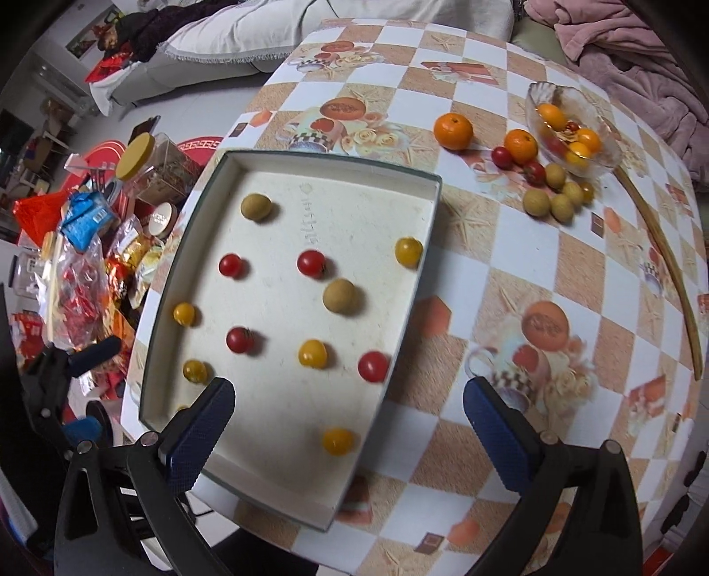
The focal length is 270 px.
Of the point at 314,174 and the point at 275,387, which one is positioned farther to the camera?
the point at 314,174

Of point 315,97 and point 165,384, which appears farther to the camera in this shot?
point 315,97

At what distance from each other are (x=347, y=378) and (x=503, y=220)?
0.189m

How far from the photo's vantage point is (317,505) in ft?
0.612

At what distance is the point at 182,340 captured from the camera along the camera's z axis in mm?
234

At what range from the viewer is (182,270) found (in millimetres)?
225

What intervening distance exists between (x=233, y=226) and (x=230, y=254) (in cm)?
4.1

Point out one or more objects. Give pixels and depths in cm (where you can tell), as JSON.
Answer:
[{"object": "thin stick", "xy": [667, 254]}, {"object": "shallow white tray", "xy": [216, 179], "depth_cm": 22.8}]

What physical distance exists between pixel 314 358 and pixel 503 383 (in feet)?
0.491

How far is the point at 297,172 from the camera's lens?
0.774ft

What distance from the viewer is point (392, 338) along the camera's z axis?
0.203 m

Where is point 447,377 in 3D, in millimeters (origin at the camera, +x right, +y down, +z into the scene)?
(77, 58, 194)

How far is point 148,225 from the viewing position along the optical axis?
0.524 metres

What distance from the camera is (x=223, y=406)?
9.7cm

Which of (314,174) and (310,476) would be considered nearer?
(310,476)

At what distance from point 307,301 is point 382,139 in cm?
17.7

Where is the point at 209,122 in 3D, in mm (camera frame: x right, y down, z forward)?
(-718, -936, 1050)

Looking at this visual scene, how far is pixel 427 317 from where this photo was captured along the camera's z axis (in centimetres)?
20.4
